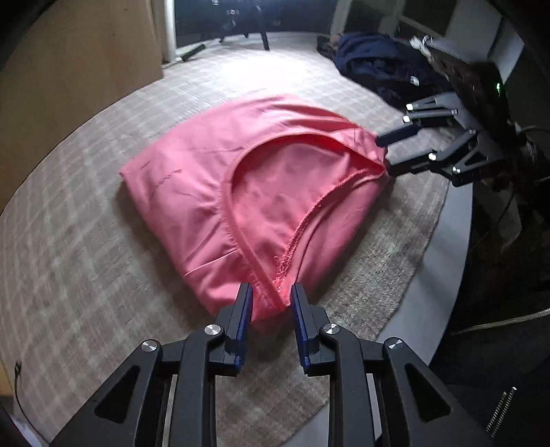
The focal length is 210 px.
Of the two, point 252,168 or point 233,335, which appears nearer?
point 233,335

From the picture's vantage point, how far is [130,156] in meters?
0.22

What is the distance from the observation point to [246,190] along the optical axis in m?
0.17

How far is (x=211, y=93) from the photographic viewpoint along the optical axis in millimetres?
297

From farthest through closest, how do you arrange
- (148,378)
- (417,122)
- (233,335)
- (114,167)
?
(114,167), (417,122), (233,335), (148,378)

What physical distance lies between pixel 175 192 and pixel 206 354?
13.4 centimetres

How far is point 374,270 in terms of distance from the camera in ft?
0.60

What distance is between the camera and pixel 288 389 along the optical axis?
0.435 feet

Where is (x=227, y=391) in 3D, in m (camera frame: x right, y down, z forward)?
(-0.036, 0.122, 0.128)

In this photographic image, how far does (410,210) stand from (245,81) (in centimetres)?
36.0

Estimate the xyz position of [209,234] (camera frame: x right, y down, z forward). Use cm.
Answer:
(-4.5, 0.1, 14.5)

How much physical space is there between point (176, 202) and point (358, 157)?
0.18 metres

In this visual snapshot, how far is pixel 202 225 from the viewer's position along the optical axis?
14.8 cm

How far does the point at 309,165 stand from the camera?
0.610 ft

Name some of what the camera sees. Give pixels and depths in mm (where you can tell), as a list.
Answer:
- pink garment (257, 179): 177 mm
- checked beige cloth (85, 240)
- round grey table (446, 248): 202 mm

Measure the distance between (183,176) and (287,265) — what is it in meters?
0.11

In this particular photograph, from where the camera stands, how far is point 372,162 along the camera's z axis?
196 mm

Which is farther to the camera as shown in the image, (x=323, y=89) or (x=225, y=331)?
(x=323, y=89)
